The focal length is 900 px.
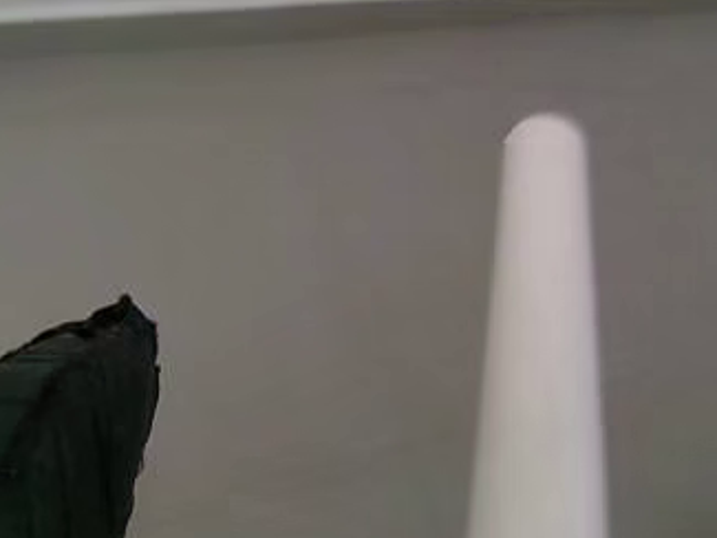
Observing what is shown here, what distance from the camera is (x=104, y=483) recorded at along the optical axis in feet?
0.285

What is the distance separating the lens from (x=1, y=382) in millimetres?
79

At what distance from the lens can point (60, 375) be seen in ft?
0.264

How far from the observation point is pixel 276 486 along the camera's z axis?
891 mm

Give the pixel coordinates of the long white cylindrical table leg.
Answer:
[539, 448]
